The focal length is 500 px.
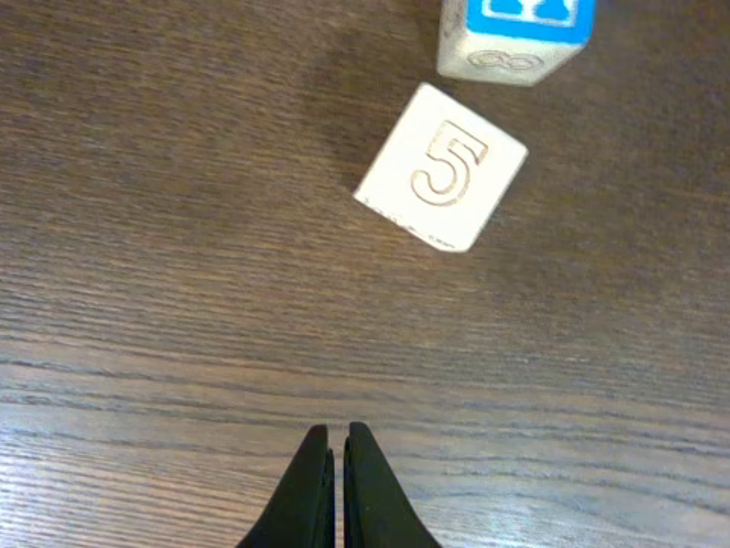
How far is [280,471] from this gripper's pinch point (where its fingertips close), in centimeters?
6.5

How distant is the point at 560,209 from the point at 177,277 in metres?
0.12

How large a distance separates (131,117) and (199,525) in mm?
125

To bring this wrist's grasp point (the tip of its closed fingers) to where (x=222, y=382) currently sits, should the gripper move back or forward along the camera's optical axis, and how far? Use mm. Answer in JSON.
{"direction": "forward", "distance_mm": 53}

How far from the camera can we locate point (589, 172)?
0.505ft

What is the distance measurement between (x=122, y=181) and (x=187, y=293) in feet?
0.12

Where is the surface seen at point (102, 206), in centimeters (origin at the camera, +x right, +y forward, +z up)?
(-7.8, 14.2, 2.0)

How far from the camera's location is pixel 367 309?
150 mm

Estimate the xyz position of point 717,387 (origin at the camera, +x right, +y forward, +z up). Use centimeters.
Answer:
(11.2, 16.1, -3.6)

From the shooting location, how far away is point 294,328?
5.86 inches

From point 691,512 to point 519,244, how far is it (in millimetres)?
104

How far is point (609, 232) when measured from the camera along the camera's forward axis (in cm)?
15.5

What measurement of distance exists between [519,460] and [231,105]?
0.459 ft

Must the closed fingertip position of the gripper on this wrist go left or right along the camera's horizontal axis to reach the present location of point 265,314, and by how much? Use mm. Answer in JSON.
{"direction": "left", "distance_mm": 25}

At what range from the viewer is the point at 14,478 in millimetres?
144

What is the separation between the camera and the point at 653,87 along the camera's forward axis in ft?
0.51

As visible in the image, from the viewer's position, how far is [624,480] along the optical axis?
0.16m

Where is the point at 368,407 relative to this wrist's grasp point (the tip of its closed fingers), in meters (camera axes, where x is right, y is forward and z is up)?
(0.006, 0.057, -0.007)

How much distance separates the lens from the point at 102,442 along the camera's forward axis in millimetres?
146

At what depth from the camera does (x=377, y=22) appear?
0.15m

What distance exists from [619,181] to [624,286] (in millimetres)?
32

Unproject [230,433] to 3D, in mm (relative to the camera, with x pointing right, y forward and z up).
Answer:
(-41, 149, -49)
